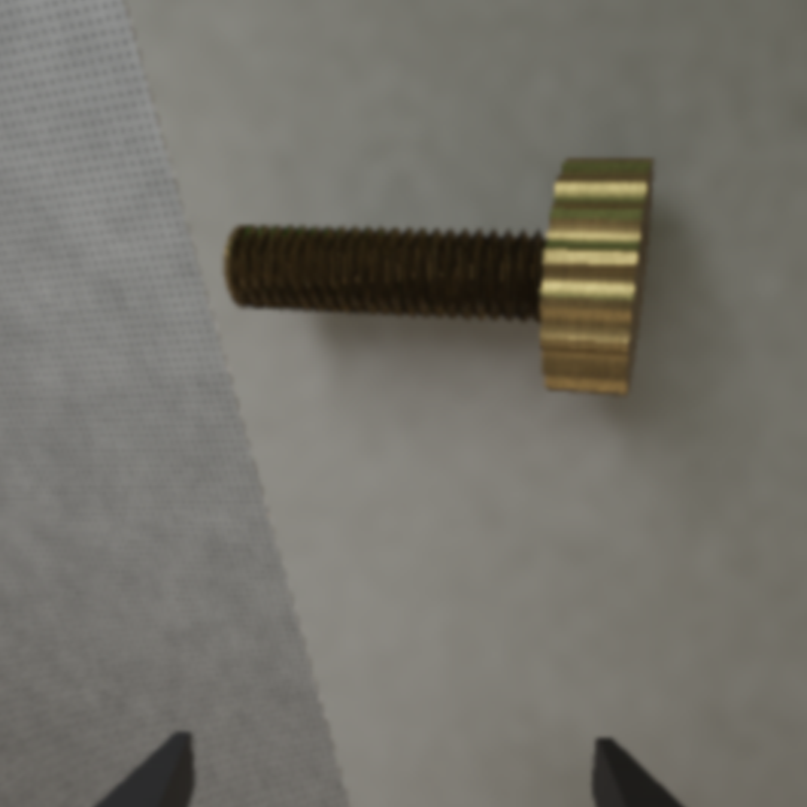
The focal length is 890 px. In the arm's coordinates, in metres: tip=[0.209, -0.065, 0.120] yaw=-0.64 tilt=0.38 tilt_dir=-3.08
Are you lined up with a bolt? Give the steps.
Bolt: pixel (483, 271)
Going straight down, the gripper lands at: (515, 455)
Gap right in the picture: about -0.005 m
Gap up in the picture: about 0.061 m
Picture right, in the arm's axes = (cos(yaw), sin(yaw)) = (cos(-0.64), sin(-0.64)) = (0.802, -0.597)
Picture up, in the arm's axes = (-sin(yaw), cos(yaw)) = (0.597, 0.802)
Move = gap right * picture right + gap up * picture up = -0.005 * (0.802, -0.597) + 0.061 * (0.597, 0.802) = (0.032, 0.052) m
New position = tip + move = (0.209, -0.065) + (0.032, 0.052) = (0.241, -0.013) m
Distance to move = sqrt(0.032^2 + 0.052^2) = 0.061 m
Lined up (within 0.02 m)? 0.061 >= 0.02, so no
